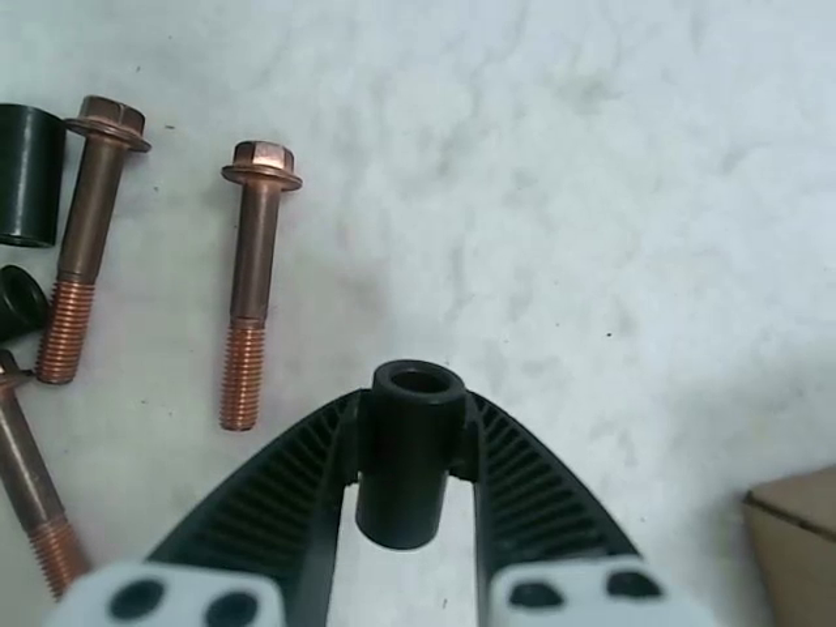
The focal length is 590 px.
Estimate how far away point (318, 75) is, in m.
0.162
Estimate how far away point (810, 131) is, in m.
0.165
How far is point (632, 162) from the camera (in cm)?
16.3
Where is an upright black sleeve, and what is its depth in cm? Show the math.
Location: (409, 451)
Endpoints: (386, 546), (425, 362)
Size in the image = √((425 - 386)² + (546 - 362)²) = 188 px
Real size ≈ 4.0 cm
Distance = focal length · real size / size in the image = 590 · 4.0 / 188 = 12.6 cm
